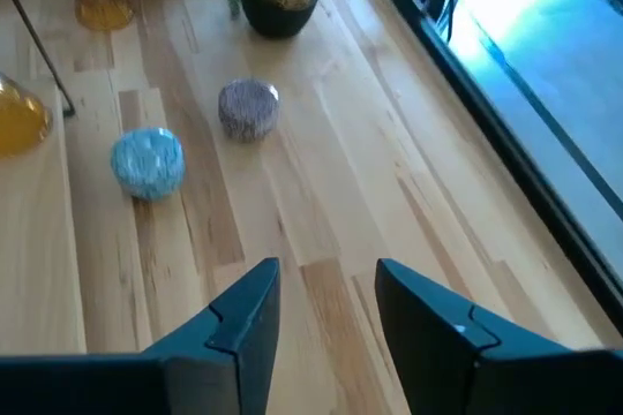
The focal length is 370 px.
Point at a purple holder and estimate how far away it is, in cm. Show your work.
Pixel: (248, 110)
Edges: (248, 78), (248, 142)
Apparent size = 142 - 78 = 64 px
Physical size ≈ 6.7 cm
Distance = focal length * physical size / apparent size = 370 * 6.7 / 64 = 38.7 cm
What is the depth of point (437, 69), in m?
0.51
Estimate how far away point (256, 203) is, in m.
0.37
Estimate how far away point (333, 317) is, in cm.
32.5
